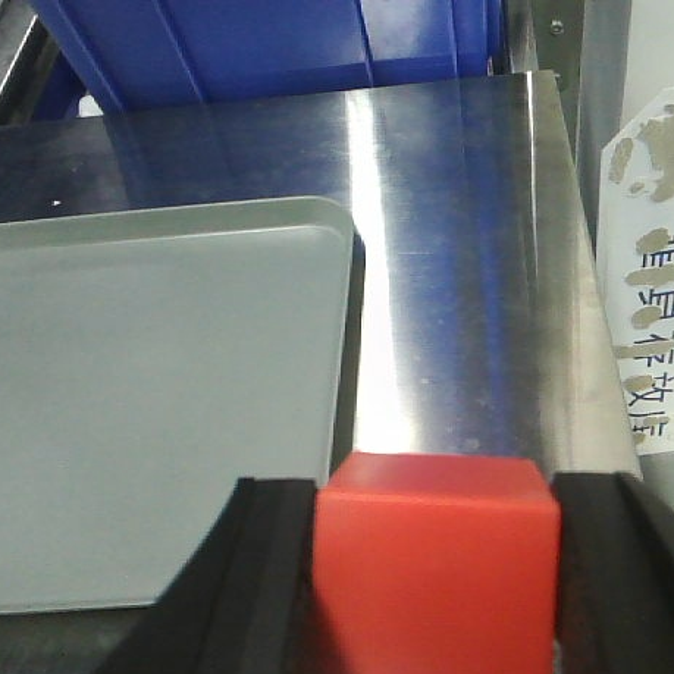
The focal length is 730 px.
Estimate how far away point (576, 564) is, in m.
0.095
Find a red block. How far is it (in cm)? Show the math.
Position in the image: (435, 558)
Edges: (314, 579), (555, 579)
Span in pixels = 555 − 314 = 241 px
Actual span ≈ 3.2 cm
Depth = focal length × actual span ÷ span in pixels = 730 × 3.2 ÷ 241 = 9.7 cm
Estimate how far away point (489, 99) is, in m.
0.524
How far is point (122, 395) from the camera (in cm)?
36.6
